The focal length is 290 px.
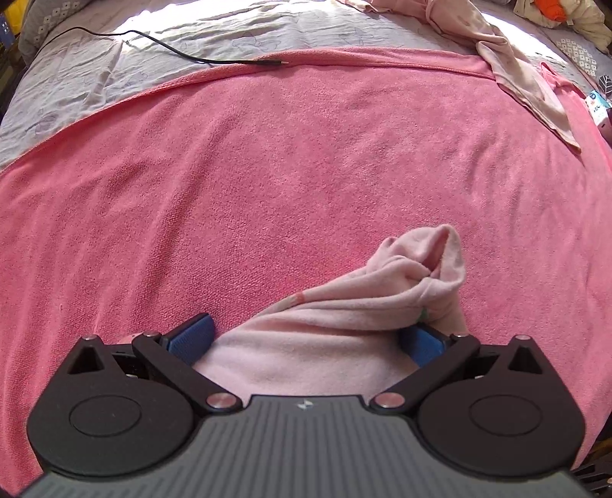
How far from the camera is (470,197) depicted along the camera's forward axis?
7.68 inches

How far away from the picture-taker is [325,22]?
29.4 cm

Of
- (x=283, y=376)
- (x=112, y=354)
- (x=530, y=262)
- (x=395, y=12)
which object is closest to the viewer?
(x=112, y=354)

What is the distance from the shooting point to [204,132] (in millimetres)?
190

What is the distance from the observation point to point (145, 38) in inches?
10.21

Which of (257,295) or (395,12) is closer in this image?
(257,295)

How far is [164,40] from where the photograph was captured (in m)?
0.257

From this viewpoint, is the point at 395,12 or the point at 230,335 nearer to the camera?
the point at 230,335

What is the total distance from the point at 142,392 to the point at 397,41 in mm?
425

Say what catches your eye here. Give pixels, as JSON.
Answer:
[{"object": "grey sheet", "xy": [77, 88]}, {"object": "small box", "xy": [599, 105]}, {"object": "black cable", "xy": [191, 58]}]

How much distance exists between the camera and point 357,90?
0.228m

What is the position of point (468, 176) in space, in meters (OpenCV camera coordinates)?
(0.130, -0.059, 0.203)

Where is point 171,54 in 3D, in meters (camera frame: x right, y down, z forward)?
(-0.157, -0.222, 0.244)

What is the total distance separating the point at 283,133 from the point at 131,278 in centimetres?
14.4

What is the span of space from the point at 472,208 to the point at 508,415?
180mm

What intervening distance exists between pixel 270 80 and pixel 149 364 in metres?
0.238

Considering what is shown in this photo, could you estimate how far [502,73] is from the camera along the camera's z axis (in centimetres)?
28.3

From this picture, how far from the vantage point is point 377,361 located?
0.117 meters
